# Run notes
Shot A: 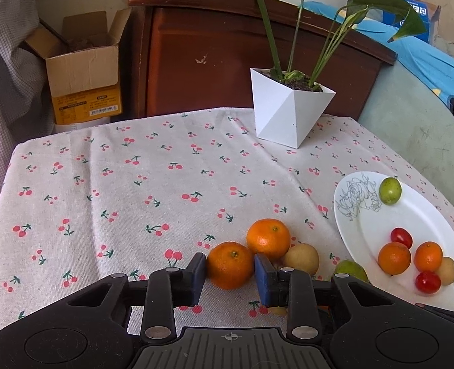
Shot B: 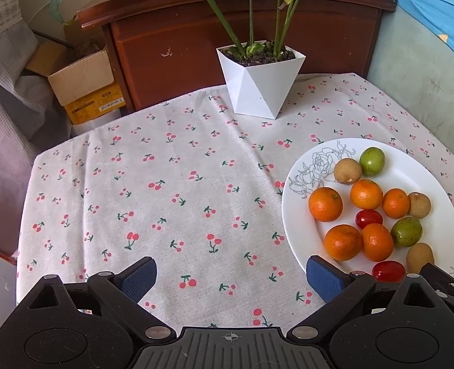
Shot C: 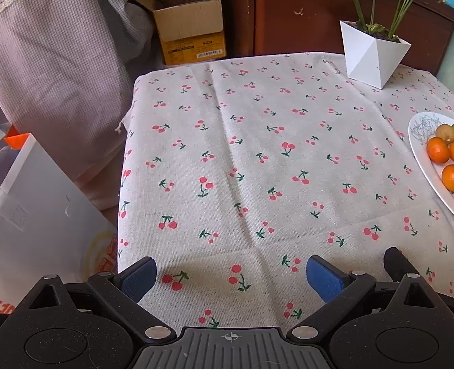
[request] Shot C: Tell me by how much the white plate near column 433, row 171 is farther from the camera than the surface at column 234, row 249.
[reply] 2.7 cm
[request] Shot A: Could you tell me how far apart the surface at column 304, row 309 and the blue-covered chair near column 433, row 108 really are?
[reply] 48.2 cm
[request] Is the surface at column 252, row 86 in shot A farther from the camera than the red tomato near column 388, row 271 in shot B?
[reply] Yes
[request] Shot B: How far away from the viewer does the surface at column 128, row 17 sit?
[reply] 23.5 cm
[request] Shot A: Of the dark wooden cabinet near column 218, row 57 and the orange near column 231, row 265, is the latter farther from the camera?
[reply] No
